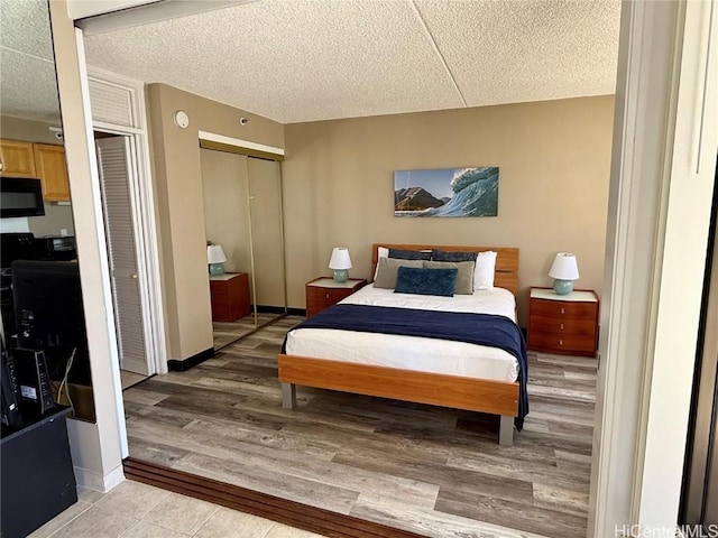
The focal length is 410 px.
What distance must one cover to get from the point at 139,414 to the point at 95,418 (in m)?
0.91

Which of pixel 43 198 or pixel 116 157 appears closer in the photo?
pixel 43 198

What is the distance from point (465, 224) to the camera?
14.9 ft

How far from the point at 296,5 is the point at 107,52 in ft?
4.89

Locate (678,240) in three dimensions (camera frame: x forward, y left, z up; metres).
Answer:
(1.21, -0.96, 0.09)

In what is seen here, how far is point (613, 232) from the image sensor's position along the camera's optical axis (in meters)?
1.33

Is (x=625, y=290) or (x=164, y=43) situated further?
(x=164, y=43)

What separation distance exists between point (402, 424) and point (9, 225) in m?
2.56

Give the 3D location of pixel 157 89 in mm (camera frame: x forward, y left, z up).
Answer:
(3393, 1684, 1506)

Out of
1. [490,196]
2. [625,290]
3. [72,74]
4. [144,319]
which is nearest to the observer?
[625,290]

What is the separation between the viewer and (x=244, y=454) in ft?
8.24

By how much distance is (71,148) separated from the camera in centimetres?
204

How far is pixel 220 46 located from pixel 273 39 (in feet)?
1.24

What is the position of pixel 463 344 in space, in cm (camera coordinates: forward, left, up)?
(261, -67, -49)

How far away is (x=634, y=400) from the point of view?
1.35 m

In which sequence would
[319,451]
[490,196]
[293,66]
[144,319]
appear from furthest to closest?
1. [490,196]
2. [144,319]
3. [293,66]
4. [319,451]

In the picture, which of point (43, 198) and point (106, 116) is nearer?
point (43, 198)

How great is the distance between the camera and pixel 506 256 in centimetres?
438

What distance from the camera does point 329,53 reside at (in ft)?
8.94

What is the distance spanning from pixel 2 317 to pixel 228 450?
56.0 inches

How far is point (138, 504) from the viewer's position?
6.92 ft

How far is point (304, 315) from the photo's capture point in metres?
5.50

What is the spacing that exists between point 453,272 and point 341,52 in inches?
87.2
